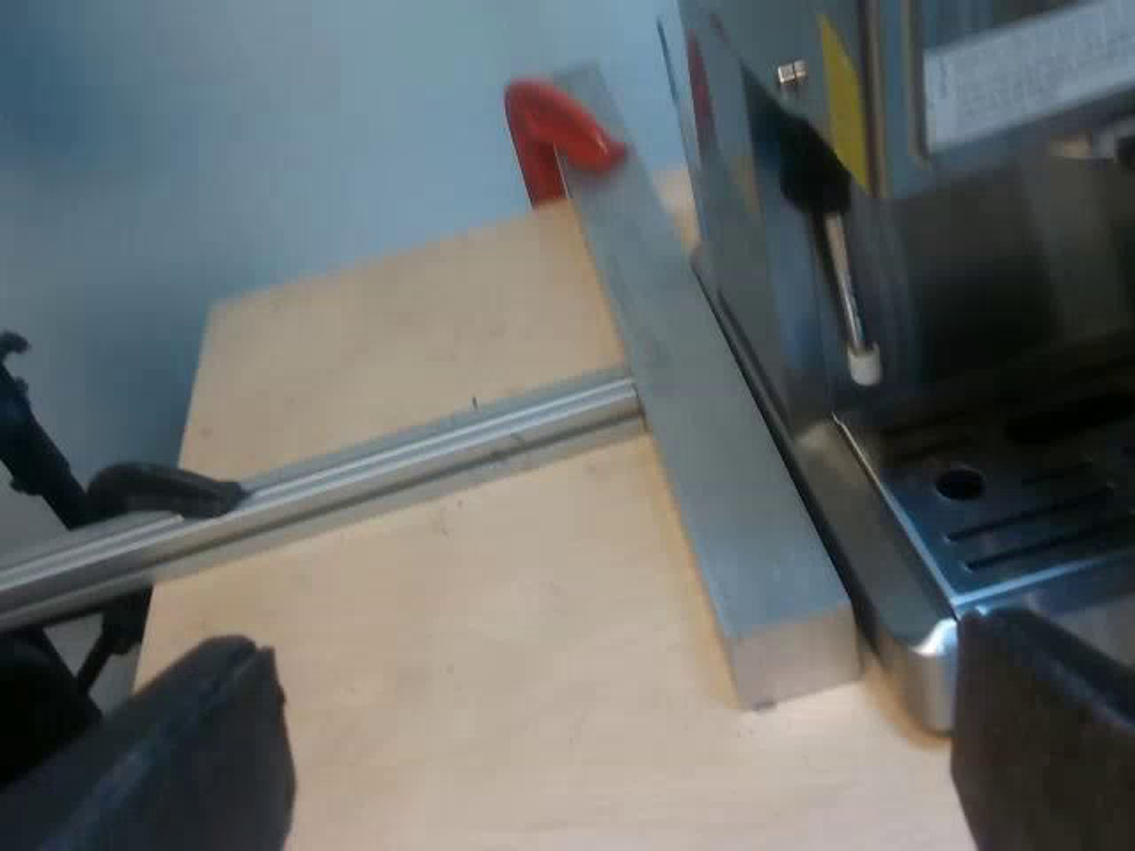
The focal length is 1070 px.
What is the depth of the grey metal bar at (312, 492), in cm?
58.9
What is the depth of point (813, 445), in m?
0.47
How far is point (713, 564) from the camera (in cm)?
43.8
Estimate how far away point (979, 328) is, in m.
0.46
